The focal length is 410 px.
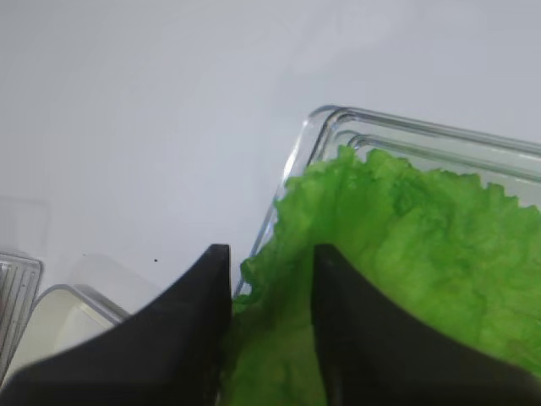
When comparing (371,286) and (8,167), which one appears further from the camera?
(8,167)

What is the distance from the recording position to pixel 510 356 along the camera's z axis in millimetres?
136

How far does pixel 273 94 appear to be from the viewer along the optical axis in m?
0.259

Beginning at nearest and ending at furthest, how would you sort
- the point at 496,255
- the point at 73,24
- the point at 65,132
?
the point at 496,255 < the point at 65,132 < the point at 73,24

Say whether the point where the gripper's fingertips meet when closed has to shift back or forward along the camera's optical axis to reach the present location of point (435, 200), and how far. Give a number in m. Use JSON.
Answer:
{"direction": "forward", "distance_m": 0.033}

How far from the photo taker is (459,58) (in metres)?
0.208

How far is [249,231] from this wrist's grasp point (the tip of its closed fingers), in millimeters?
119

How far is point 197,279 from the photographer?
9.4cm

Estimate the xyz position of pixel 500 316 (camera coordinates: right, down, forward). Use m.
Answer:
(0.076, 0.042, 0.139)

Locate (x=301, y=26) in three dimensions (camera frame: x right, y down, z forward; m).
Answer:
(0.018, -0.104, 0.262)

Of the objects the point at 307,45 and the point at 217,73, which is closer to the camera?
the point at 307,45

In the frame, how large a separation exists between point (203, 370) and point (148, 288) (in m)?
0.196

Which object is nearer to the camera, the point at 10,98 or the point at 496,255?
the point at 496,255

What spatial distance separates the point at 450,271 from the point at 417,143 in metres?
0.050

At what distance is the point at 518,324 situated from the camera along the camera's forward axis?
0.451ft

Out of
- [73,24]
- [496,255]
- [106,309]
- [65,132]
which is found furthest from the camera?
[73,24]

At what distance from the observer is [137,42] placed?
34.0 cm

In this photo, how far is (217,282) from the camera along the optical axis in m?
0.098

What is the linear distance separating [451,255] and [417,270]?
0.043 ft

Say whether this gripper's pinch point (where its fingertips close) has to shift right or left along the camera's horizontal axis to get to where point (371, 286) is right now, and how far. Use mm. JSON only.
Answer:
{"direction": "right", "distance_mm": 23}

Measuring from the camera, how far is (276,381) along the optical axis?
119 millimetres

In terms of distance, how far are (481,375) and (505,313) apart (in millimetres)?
100

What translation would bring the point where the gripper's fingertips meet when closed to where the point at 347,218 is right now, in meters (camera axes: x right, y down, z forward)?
(0.027, -0.015, 0.025)

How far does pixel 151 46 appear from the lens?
330mm

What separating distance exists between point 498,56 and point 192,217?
0.626ft

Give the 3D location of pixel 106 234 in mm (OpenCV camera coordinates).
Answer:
(-119, 32, 299)

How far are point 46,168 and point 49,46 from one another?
0.134m
